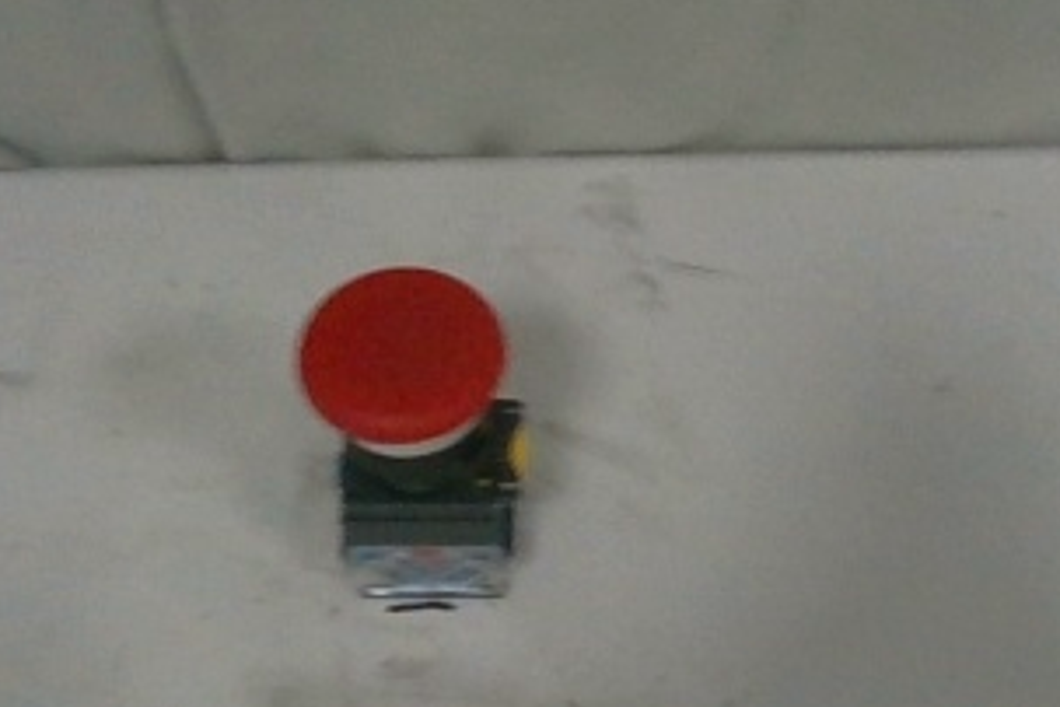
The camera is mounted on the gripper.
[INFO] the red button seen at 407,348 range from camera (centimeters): 25
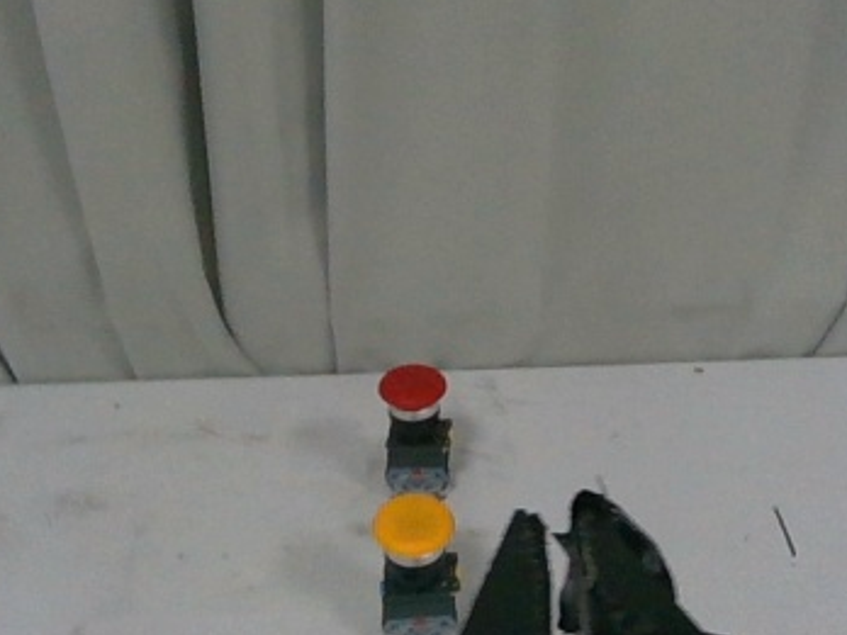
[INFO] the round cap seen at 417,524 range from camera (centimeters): 45
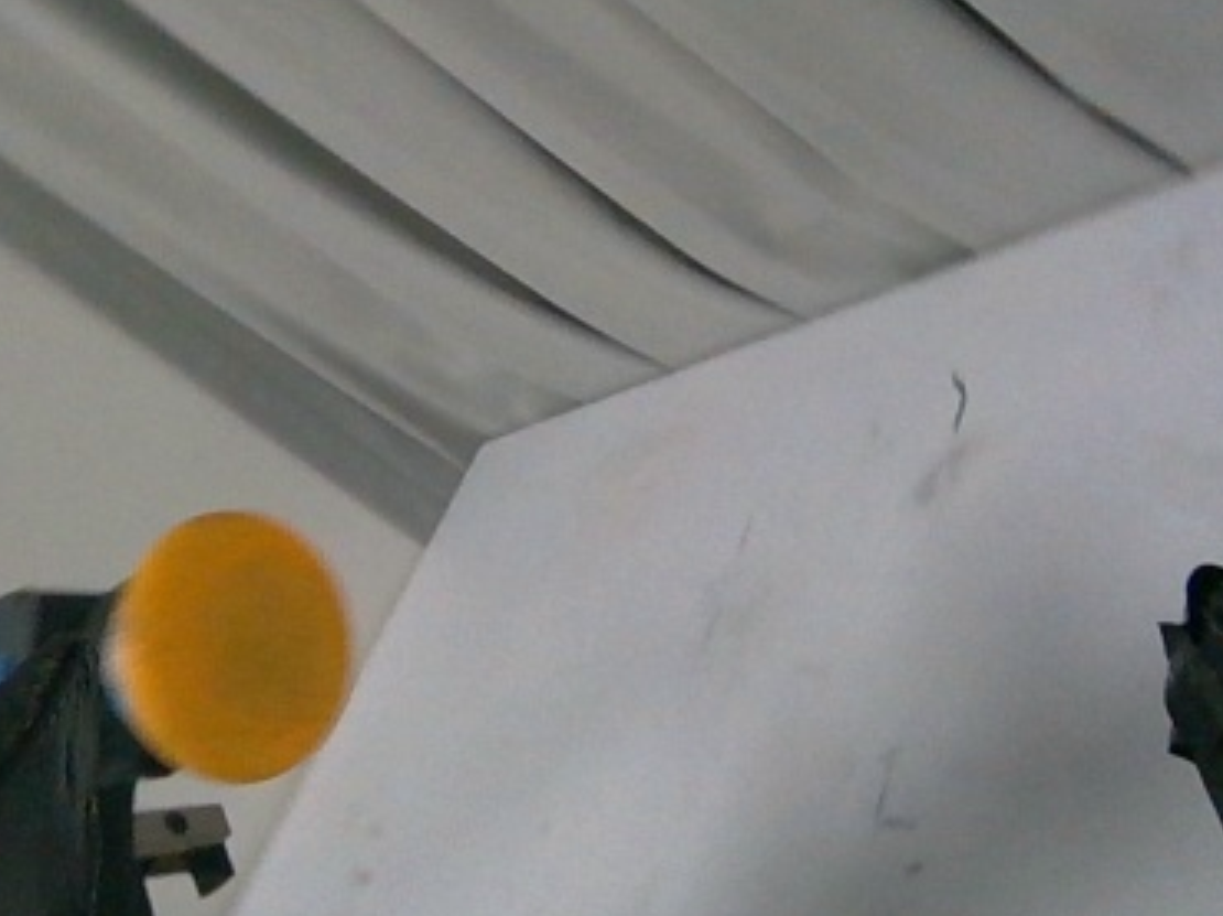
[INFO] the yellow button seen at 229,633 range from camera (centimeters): 18
